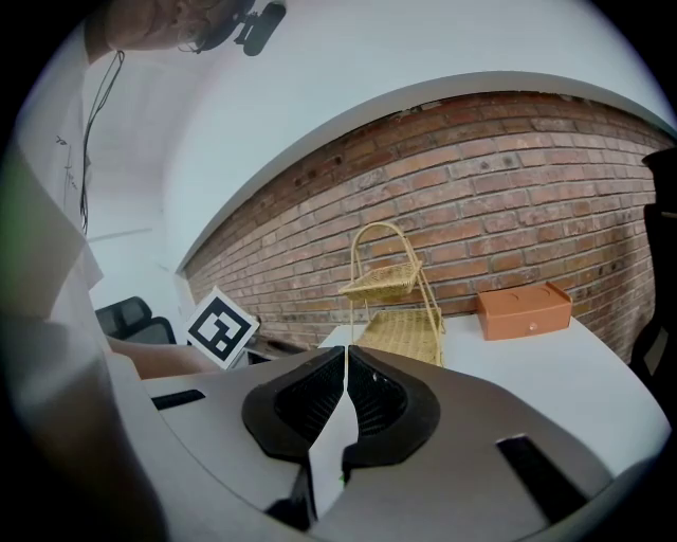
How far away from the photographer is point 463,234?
40.4 cm

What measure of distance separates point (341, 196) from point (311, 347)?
2.409 ft

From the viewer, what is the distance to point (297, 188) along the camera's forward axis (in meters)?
0.61

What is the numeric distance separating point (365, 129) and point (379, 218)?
1.056 feet

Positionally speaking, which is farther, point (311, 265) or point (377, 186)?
point (311, 265)

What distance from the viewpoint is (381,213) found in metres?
0.50

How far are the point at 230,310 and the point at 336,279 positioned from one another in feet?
1.60

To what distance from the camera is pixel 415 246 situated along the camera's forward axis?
47.5cm

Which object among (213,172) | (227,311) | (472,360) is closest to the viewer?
(227,311)

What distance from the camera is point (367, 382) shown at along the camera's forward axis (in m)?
0.08

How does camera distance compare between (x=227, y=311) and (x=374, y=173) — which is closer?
(x=227, y=311)

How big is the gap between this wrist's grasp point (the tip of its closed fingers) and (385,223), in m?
0.30

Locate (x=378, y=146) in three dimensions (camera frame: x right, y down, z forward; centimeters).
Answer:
(11.0, -40.1, 44.8)

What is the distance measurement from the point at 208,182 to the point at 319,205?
0.71 meters

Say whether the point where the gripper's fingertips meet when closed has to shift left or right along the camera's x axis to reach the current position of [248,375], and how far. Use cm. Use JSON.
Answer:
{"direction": "left", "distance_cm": 4.6}

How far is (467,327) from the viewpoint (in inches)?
15.17

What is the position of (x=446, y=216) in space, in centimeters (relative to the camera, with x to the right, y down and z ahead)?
(30.2, -15.4, 41.5)

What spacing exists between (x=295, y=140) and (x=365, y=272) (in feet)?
1.64

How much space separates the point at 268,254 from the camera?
2.532 ft

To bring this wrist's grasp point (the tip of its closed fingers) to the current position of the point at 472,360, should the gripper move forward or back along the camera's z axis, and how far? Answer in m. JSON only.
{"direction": "forward", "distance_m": 0.167}

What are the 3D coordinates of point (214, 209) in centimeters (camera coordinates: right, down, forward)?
(-70.0, -31.8, 69.0)

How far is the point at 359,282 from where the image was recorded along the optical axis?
414mm

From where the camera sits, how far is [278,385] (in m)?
0.06

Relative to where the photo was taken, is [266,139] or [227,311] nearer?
[227,311]

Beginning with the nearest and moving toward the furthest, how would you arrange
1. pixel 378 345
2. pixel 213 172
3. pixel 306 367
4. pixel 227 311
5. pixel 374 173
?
pixel 306 367, pixel 227 311, pixel 378 345, pixel 374 173, pixel 213 172

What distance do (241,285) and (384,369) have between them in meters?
1.13

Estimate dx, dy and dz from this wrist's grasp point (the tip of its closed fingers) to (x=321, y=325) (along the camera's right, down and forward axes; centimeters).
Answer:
(-10.3, 21.3, 61.0)
